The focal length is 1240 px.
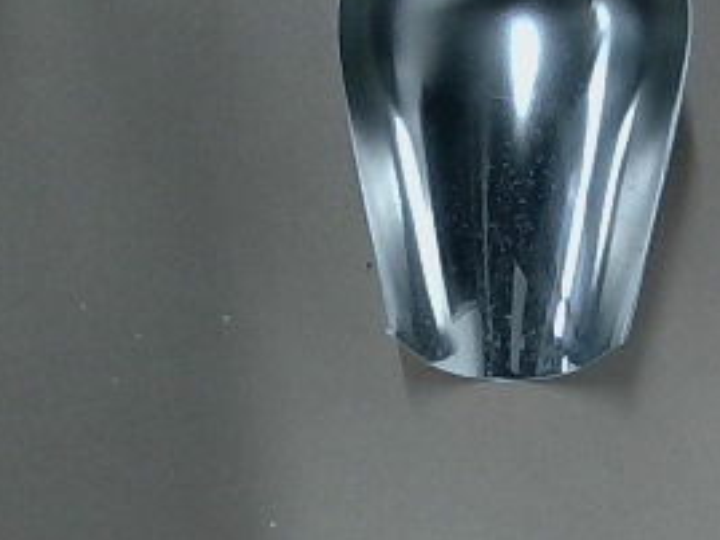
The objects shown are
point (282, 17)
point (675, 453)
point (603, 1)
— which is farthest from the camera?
point (282, 17)

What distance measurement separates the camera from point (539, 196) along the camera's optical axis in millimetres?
341

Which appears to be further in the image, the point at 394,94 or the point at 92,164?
the point at 92,164

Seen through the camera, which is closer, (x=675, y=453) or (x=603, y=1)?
(x=603, y=1)

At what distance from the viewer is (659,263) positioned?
14.37 inches

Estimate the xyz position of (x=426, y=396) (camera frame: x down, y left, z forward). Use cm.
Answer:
(3.8, -2.0, 37.0)

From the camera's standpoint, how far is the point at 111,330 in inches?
15.03

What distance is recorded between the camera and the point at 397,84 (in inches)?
13.45

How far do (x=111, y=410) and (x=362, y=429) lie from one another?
0.076 meters

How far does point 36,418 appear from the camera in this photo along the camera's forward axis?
0.382 meters

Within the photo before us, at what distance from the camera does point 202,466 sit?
37.5 cm

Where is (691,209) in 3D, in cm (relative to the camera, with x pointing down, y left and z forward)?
(-1.8, -9.9, 36.5)

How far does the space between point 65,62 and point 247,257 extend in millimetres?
81

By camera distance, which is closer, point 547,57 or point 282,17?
point 547,57

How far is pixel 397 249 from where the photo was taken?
1.141 ft

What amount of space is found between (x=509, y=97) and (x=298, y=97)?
7.3 centimetres

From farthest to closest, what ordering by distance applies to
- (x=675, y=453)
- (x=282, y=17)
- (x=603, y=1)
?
(x=282, y=17) > (x=675, y=453) > (x=603, y=1)

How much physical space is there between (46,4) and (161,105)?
0.047 metres

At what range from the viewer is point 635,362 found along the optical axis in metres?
0.364

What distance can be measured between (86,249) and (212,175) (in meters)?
0.044

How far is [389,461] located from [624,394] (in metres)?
0.073

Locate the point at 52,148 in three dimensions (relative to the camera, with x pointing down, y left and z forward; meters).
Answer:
(-0.036, 0.092, 0.388)

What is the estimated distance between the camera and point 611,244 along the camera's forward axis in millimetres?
342
